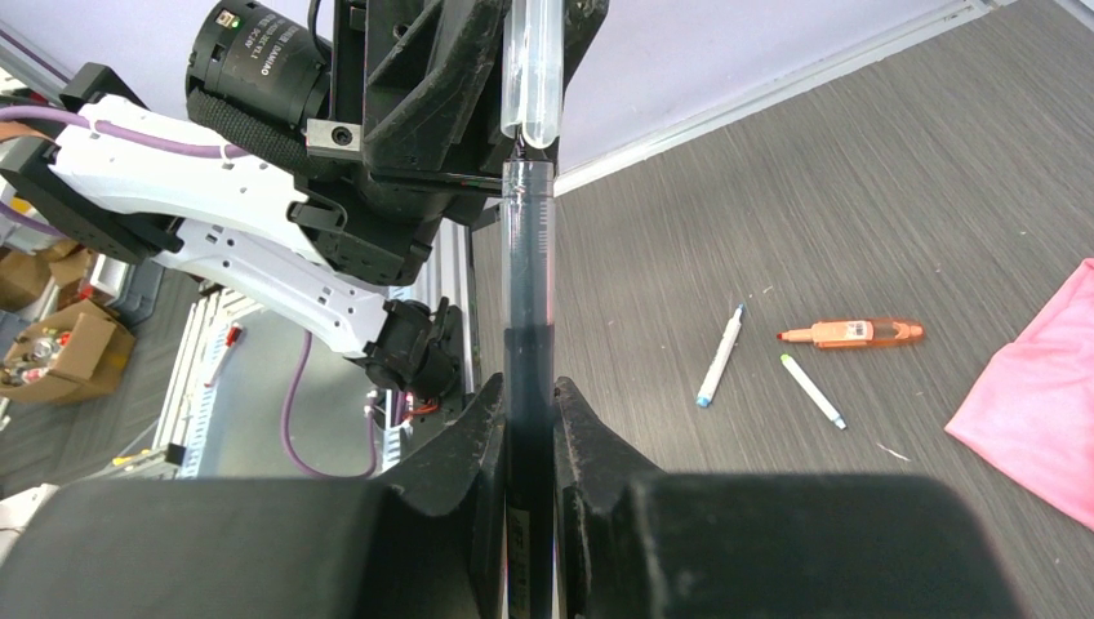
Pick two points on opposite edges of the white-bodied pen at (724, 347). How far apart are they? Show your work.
Real span ≈ 11.4 cm
Edge pixels: (700, 406), (743, 304)
Apparent span = sqrt((743 - 700)^2 + (406 - 304)^2) = 111 px
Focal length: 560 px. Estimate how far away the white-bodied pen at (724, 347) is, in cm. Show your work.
Depth = focal length * real span / apparent span = 560 * 11.4 / 111 = 57.5 cm
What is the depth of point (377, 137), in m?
0.146
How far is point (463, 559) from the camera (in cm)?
6.2
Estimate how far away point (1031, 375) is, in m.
0.423
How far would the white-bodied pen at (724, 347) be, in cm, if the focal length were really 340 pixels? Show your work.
Depth = focal length * real span / apparent span = 340 * 11.4 / 111 = 34.9 cm
